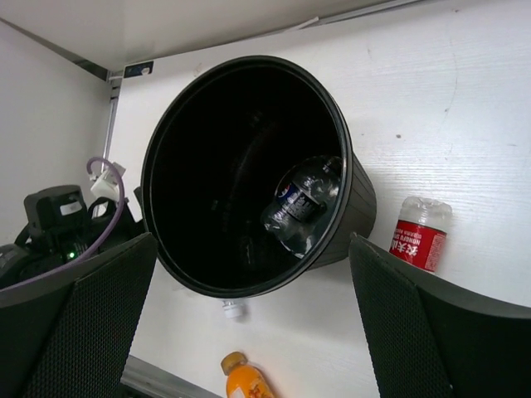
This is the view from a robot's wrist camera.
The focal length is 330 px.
Relative to the gripper in the camera image, which side does the dark-labelled bottle located at (x=303, y=204) occupy, left or right?
right

If the gripper moved left, as seen from its wrist camera, would that carry it toward the dark-labelled bottle located at (x=303, y=204)?
no

